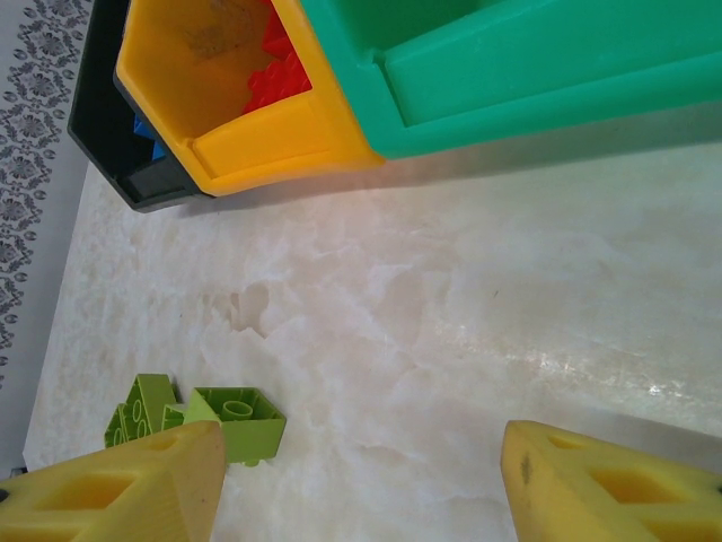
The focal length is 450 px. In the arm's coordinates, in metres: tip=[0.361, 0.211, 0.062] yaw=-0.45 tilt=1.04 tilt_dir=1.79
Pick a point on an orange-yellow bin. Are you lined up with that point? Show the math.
Orange-yellow bin: pixel (192, 53)
Where the gripper would land if lowered straight down: (491, 434)
Offset right in the image ~ -0.102 m
Offset up in the image ~ 0.165 m
Image right, in the arm's axes = (cos(yaw), sin(yaw)) = (cos(-0.45), sin(-0.45)) = (0.900, -0.435)
Image up, in the arm's axes = (-sin(yaw), cos(yaw)) = (0.435, 0.900)
Move = offset right * image right + offset up * image up = -0.102 * (0.900, -0.435) + 0.165 * (0.435, 0.900) = (-0.020, 0.193) m
Goal = tip + move = (0.361, 0.211) + (-0.020, 0.193) = (0.341, 0.404) m
Length of the move = sqrt((-0.020)**2 + 0.193**2) = 0.194 m
Lined up (within 0.02 m)? 0.194 >= 0.02, so no
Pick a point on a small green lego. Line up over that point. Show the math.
Small green lego: pixel (252, 424)
Where the gripper would land if lowered straight down: (491, 434)
Offset right in the image ~ -0.100 m
Offset up in the image ~ 0.002 m
Image right, in the arm's axes = (cos(yaw), sin(yaw)) = (cos(-0.45), sin(-0.45)) = (0.900, -0.435)
Image up, in the arm's axes = (-sin(yaw), cos(yaw)) = (0.435, 0.900)
Move = offset right * image right + offset up * image up = -0.100 * (0.900, -0.435) + 0.002 * (0.435, 0.900) = (-0.089, 0.045) m
Goal = tip + move = (0.361, 0.211) + (-0.089, 0.045) = (0.272, 0.256) m
Length of the move = sqrt((-0.089)**2 + 0.045**2) = 0.100 m
Already lined up (within 0.02 m)? 0.100 >= 0.02, so no
